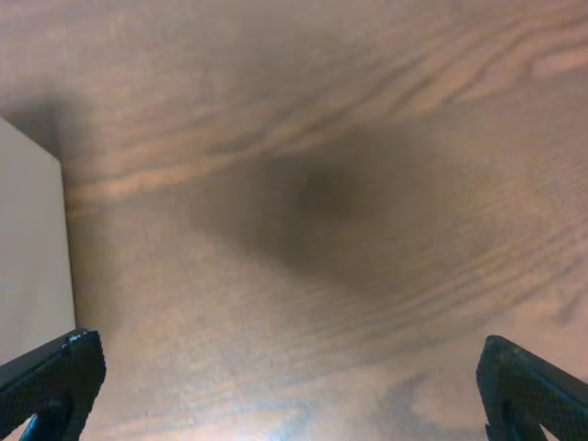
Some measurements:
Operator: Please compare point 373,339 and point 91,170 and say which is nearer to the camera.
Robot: That would be point 373,339.
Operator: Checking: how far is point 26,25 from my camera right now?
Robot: Roughly 36 cm from the viewpoint.
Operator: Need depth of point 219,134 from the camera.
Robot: It's roughly 32 cm from the lens.
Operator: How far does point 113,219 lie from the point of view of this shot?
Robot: Approximately 30 cm.
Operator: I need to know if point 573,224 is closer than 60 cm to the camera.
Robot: yes
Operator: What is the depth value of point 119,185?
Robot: Approximately 31 cm.
